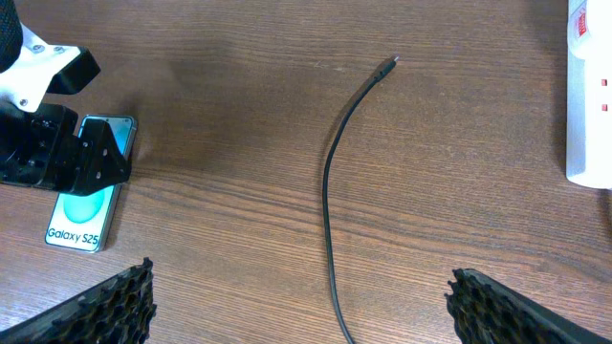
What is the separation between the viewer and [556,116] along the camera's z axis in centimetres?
27.6

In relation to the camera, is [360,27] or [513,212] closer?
[513,212]

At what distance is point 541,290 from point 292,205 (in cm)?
21.6

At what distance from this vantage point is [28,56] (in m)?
0.24

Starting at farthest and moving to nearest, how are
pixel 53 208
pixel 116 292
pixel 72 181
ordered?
pixel 53 208 > pixel 72 181 > pixel 116 292

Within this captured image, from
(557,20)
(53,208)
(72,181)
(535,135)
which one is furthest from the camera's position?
(53,208)

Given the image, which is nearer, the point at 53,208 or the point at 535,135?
the point at 535,135

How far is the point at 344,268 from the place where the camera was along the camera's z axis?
0.896 ft

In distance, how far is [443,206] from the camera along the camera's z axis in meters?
0.27

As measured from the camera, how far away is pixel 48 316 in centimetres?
6.2

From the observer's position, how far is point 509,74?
0.29m

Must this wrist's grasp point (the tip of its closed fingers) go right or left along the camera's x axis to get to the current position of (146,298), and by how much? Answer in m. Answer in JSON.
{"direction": "left", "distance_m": 0.046}

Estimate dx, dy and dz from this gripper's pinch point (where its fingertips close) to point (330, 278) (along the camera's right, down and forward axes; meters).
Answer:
(0.024, 0.059, 0.177)

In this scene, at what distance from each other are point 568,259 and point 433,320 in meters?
0.12

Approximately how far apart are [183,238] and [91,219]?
10.0 centimetres

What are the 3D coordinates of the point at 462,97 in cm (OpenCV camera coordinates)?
(15.2, -7.0, 29.5)

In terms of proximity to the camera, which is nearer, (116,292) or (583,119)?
(116,292)

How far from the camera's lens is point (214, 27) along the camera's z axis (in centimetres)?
36.7

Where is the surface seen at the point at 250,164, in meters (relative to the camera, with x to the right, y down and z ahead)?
(-0.053, -0.006, 0.313)

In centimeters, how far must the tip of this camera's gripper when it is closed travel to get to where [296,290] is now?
19.4

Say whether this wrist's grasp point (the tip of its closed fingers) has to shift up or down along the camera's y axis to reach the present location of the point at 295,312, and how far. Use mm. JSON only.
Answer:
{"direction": "down", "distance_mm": 89}

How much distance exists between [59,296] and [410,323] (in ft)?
1.11

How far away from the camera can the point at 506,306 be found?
7.1cm

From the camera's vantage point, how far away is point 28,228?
0.34m

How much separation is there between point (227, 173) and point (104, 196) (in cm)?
13.1

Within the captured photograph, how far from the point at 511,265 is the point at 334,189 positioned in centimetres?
15.9

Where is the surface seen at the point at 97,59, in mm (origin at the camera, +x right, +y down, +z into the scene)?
(-258, -140, 384)
